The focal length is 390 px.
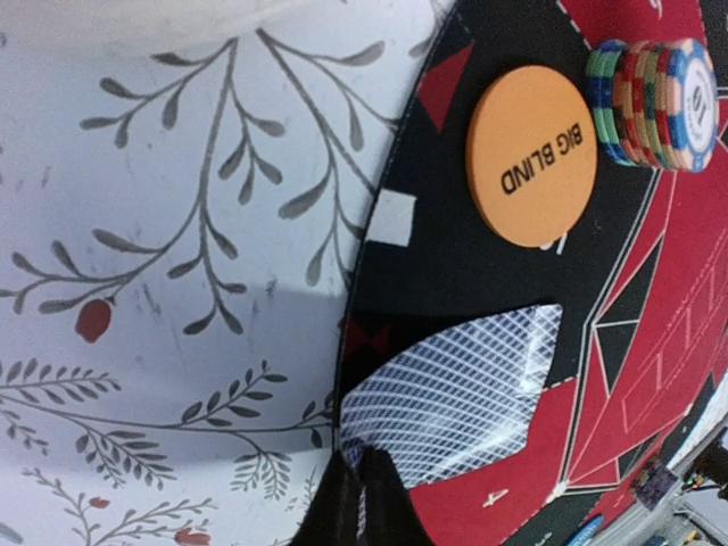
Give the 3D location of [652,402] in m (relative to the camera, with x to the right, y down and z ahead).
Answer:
(0.186, 0.085, 0.188)

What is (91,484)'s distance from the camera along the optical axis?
7.8 cm

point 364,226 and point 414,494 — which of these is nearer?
point 364,226

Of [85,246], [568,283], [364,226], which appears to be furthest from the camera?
[568,283]

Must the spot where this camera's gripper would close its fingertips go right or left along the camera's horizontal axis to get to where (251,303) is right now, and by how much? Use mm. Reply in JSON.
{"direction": "left", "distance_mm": 24}

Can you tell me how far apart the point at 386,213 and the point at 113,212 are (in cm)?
5.8

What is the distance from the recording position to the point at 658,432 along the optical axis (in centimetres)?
22.1

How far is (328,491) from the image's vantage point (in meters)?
0.070

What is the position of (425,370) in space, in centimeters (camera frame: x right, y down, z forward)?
(1.7, 2.7, 9.9)

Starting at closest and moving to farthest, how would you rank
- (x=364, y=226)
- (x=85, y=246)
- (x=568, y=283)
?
1. (x=85, y=246)
2. (x=364, y=226)
3. (x=568, y=283)

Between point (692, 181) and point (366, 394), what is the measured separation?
18.0 cm

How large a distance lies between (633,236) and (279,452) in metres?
0.144

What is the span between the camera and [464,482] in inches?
5.04

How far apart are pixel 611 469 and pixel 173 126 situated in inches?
11.45

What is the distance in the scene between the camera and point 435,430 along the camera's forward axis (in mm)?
106

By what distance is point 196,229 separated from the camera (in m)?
0.073

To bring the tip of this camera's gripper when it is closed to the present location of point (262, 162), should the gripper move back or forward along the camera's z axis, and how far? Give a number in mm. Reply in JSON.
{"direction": "back", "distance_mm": 20}

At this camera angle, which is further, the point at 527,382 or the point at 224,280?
the point at 527,382

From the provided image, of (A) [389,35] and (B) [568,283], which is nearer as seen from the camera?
(A) [389,35]

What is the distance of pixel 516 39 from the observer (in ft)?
0.271

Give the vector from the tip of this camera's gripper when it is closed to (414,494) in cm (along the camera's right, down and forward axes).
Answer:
(1.9, 2.7, 2.5)

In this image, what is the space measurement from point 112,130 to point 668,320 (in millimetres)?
241

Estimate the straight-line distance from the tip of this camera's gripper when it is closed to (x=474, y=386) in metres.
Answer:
0.040

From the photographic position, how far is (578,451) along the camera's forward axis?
0.527 feet

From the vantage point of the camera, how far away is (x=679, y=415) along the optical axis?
0.238 meters

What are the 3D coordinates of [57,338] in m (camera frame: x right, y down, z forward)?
(-0.067, 0.015, 0.067)

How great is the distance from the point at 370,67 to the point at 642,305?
0.503ft
